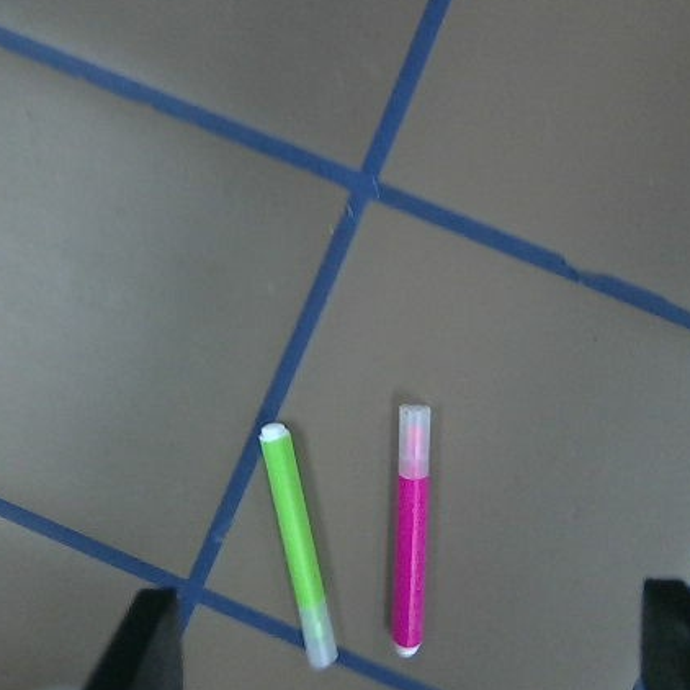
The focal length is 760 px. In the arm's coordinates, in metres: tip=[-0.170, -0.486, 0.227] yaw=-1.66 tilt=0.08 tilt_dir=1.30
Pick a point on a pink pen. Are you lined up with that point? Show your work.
Pink pen: pixel (414, 417)
Where the gripper would land: (412, 396)
Gap right in the image ≈ 0.001 m
Gap up in the image ≈ -0.010 m
Image right, in the arm's axes = (cos(yaw), sin(yaw)) = (cos(-1.66), sin(-1.66)) = (-0.089, -0.996)
Image up, in the arm's axes = (-sin(yaw), cos(yaw)) = (0.996, -0.089)
Move = gap right * image right + gap up * image up = 0.001 * (-0.089, -0.996) + (-0.010) * (0.996, -0.089) = (-0.010, 0.000) m
Target = tip + move = (-0.170, -0.486) + (-0.010, 0.000) = (-0.180, -0.486) m
Length of the move = sqrt((-0.010)^2 + 0.000^2) = 0.010 m
Lined up (within 0.02 m)? 0.010 < 0.02, so yes
